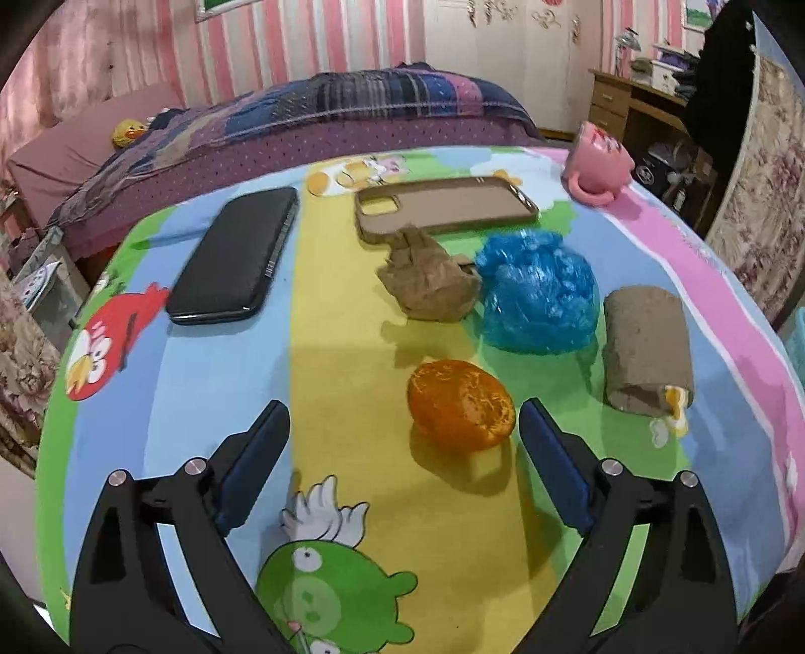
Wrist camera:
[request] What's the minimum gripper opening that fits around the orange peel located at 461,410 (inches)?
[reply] About 1.5 inches
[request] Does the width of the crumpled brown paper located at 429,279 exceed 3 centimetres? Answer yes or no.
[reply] Yes
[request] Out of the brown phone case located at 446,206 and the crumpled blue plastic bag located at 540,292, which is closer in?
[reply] The crumpled blue plastic bag
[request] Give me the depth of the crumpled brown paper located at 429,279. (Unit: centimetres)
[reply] About 15.0 centimetres
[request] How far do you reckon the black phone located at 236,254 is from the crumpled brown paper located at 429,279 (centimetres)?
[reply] About 14.8 centimetres
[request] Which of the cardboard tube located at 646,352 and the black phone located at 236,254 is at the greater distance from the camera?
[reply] The black phone
